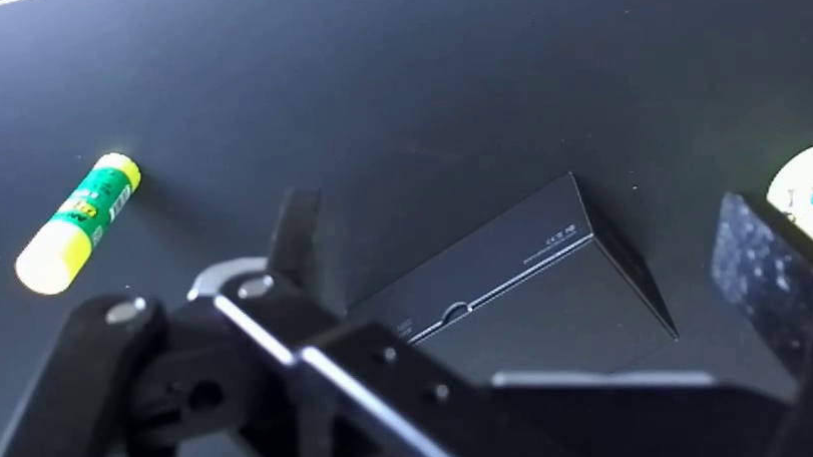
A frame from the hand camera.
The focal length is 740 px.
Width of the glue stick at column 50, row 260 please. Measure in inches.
Somewhere near 1.2 inches.
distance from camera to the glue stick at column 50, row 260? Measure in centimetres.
40.7 centimetres from the camera.
